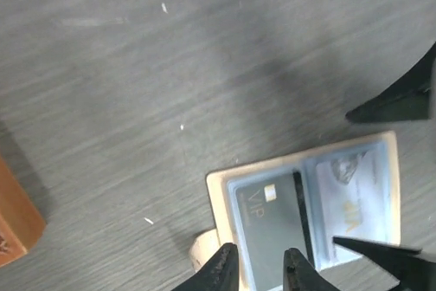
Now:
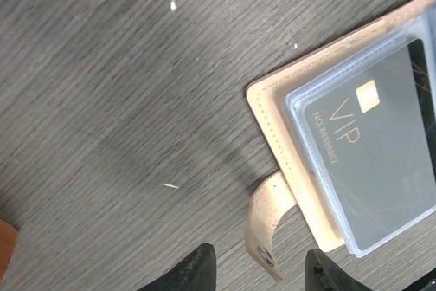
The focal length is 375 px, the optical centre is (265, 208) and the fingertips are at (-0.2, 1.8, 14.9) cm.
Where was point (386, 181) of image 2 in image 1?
[277, 248]
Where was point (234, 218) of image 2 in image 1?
[180, 254]
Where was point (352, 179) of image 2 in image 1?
[257, 240]
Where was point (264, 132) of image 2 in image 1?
[211, 201]
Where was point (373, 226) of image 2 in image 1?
[267, 277]
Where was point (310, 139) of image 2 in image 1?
[236, 208]
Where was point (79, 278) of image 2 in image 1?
[63, 273]
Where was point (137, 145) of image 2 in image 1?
[140, 190]
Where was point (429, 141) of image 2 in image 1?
[304, 231]
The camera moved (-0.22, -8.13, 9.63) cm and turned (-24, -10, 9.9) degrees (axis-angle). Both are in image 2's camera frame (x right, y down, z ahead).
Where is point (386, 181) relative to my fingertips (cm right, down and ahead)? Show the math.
Same point in image 1: (277, 248)
Lens distortion: small
With the camera's turn undone = (277, 248) rotated by (24, 10, -9.9) degrees = (339, 77)
Shift in y = 77 - 181 = -104 px
Pixels from centre = 77 - 208 = -131 px
Depth = (focal length · move down - pixels from centre · move ahead) / shift = (375 · (-8.13) - (-131) · 9.63) / (-104) = (-3048.75 - (-1261.53)) / (-104) = -1787.22 / (-104) = 17.2 cm
Right of the camera = (x - centre x) · depth / focal length = (386 - 265) · 17.2 / 375 = 5.5 cm
Down from the camera = (y - centre y) · depth / focal length = (181 - 208) · 17.2 / 375 = -1.2 cm
From the fingertips = (right, down, depth) - fingertips = (5.5, -1.2, 17.2) - (-0.2, 1.8, 14.9) = (5.7, -3.0, 2.3) cm
Between the fingers? no
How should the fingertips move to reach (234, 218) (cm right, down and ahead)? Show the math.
Same point in image 1: (180, 254)
Lens distortion: small
With the camera's turn undone = (180, 254) rotated by (24, 10, -9.9) degrees = (241, 103)
Shift in y = 103 - 218 = -115 px
Pixels from centre = 103 - 208 = -105 px
Depth = (focal length · move down - pixels from centre · move ahead) / shift = (375 · (-8.13) - (-105) · 9.63) / (-115) = (-3048.75 - (-1011.15)) / (-115) = -2037.6 / (-115) = 17.7 cm
Right of the camera = (x - centre x) · depth / focal length = (234 - 265) · 17.7 / 375 = -1.5 cm
Down from the camera = (y - centre y) · depth / focal length = (218 - 208) · 17.7 / 375 = 0.5 cm
From the fingertips = (right, down, depth) - fingertips = (-1.5, 0.5, 17.7) - (-0.2, 1.8, 14.9) = (-1.3, -1.3, 2.8) cm
Between the fingers? no
